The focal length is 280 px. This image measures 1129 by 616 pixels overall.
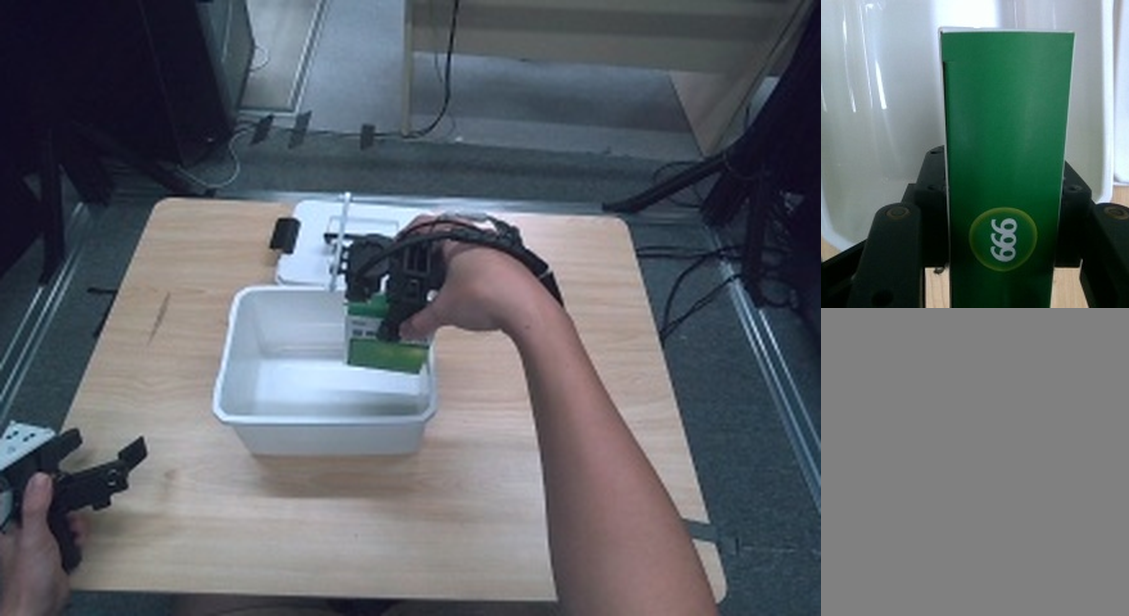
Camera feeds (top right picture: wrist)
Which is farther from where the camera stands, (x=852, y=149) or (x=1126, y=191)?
(x=1126, y=191)

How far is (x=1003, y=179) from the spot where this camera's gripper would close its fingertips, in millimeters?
42

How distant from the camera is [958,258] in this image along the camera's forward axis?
0.253 feet

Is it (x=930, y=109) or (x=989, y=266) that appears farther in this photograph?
(x=930, y=109)

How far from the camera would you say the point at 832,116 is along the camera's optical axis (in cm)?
26.0

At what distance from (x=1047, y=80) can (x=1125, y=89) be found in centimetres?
25.2

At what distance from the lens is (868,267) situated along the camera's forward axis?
2.18 inches

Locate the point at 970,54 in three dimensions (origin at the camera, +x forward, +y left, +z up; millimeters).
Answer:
(63, 1, 22)

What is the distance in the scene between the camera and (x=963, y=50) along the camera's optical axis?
62 millimetres

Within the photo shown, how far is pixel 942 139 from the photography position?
0.28m

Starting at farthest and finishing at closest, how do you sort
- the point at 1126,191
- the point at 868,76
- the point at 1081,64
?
1. the point at 1126,191
2. the point at 868,76
3. the point at 1081,64

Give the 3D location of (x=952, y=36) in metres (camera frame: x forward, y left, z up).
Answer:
(0.061, 0.005, 0.026)

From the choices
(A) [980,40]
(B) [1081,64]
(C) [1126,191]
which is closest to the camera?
(A) [980,40]

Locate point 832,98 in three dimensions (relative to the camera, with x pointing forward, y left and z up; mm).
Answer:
(258, 135, 53)

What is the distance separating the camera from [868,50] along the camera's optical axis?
0.844 ft

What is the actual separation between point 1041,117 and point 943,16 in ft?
0.77

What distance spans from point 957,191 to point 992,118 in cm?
2.1

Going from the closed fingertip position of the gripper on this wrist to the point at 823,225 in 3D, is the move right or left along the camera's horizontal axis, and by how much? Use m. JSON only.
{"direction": "left", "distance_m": 0.090}

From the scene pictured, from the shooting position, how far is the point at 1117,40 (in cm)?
26.9

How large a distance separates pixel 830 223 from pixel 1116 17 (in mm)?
297

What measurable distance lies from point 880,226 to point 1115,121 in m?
0.27

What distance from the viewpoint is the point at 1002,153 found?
0.226 ft

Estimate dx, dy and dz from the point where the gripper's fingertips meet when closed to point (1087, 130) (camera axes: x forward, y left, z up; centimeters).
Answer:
(7.1, -6.7, 2.4)

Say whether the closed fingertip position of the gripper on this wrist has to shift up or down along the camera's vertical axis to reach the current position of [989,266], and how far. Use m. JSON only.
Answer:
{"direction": "down", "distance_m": 0.023}

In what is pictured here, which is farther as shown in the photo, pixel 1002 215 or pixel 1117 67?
pixel 1117 67

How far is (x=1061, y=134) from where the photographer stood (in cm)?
6.9
